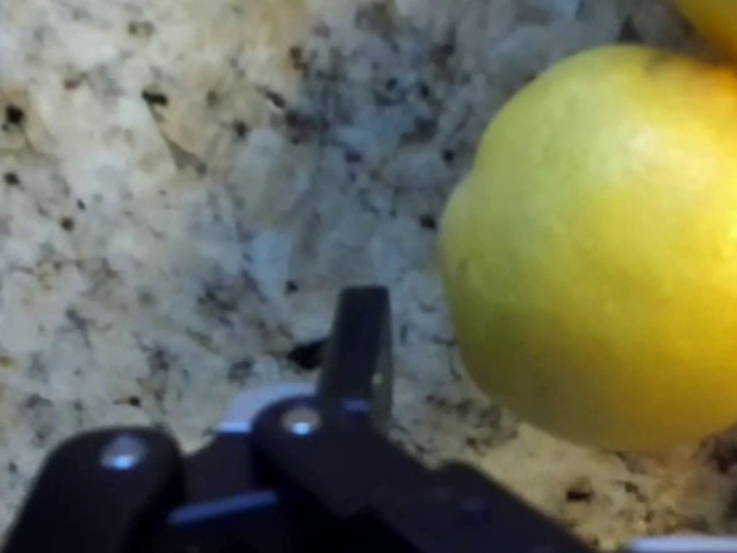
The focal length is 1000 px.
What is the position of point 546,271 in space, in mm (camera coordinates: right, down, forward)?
(25, -1, 137)

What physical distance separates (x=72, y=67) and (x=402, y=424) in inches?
3.76

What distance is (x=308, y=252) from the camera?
199 millimetres

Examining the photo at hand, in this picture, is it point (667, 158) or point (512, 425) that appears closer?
point (667, 158)

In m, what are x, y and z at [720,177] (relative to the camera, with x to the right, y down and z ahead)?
(0.047, -0.013, 0.129)

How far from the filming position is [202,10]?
183mm

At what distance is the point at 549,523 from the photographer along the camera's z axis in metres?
0.09

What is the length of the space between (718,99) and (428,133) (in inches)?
2.54

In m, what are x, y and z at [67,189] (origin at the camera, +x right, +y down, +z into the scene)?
(-0.058, -0.017, 0.200)

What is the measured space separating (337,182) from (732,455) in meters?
0.10

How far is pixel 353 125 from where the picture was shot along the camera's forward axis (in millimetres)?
188

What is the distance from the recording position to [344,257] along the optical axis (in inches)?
7.82

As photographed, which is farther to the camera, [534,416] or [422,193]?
[422,193]

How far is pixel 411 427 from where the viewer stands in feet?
0.69

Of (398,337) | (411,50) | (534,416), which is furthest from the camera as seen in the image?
(398,337)

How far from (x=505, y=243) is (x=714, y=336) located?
3.2cm

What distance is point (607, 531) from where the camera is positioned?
0.21 m

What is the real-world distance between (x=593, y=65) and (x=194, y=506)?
0.08 meters

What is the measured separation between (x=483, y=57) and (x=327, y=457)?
0.10 metres

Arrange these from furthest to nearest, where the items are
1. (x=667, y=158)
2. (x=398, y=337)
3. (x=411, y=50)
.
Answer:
(x=398, y=337) → (x=411, y=50) → (x=667, y=158)

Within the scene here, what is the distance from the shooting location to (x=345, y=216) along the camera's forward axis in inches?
7.69

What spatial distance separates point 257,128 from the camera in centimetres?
19.0

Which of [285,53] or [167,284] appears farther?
[167,284]
